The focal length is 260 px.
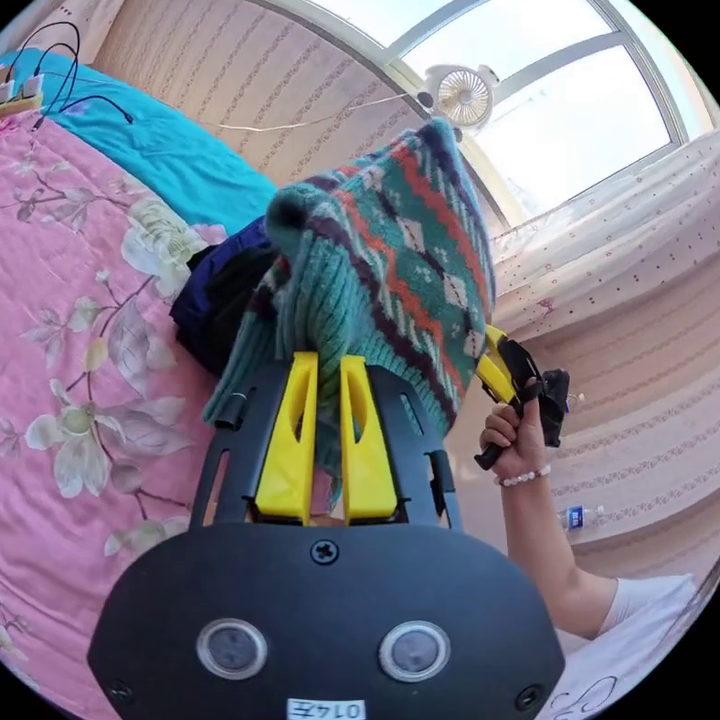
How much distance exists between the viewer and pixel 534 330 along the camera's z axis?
1285 millimetres

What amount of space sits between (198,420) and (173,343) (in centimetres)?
11.3

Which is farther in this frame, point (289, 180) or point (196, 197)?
point (289, 180)

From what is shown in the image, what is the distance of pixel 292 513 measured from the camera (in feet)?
0.199

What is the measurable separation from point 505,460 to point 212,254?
0.483m

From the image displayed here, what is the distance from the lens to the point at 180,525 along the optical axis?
21.7 cm

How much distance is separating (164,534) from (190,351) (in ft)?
0.800

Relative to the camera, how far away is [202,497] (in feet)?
0.191

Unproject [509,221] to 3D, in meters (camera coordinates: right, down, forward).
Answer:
(0.736, -0.652, 1.031)

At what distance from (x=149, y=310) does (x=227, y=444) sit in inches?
12.84

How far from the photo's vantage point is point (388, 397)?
9.7 centimetres

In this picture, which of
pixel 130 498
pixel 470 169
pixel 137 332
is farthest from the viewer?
pixel 470 169

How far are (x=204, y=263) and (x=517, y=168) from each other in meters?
1.328

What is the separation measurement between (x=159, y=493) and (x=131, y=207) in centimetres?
43.7

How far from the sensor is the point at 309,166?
101.4 cm

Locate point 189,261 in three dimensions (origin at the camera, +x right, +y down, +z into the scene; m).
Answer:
(-0.259, -0.151, 0.323)

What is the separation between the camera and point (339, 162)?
0.981 m

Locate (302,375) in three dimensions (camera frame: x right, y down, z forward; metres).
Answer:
(-0.023, 0.006, 0.102)

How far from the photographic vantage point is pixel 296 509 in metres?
0.061

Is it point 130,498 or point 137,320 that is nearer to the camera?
point 130,498

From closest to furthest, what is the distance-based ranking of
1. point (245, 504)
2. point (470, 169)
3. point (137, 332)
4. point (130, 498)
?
point (245, 504) → point (130, 498) → point (137, 332) → point (470, 169)

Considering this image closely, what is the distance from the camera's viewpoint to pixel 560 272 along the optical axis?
3.224 ft

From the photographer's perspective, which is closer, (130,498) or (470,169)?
(130,498)
